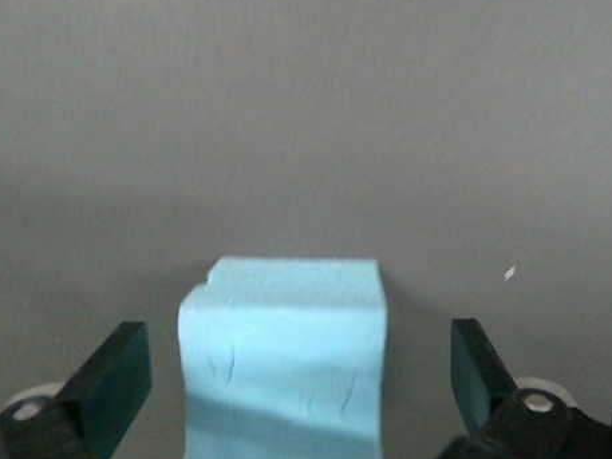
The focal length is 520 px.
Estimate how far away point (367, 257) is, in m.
0.194
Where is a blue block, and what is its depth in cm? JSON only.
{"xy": [281, 336], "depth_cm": 15.6}
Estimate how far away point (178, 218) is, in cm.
19.5
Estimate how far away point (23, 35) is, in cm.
19.3
